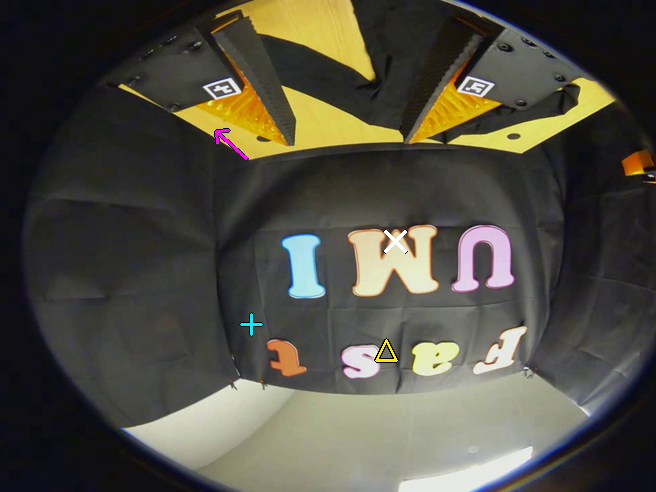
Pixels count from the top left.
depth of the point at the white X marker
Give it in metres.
0.816
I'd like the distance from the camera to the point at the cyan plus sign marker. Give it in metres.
1.015
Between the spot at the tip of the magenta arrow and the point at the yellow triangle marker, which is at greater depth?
point at the yellow triangle marker
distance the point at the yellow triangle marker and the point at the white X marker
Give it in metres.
0.573
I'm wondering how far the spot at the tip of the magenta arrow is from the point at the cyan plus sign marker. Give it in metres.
0.947
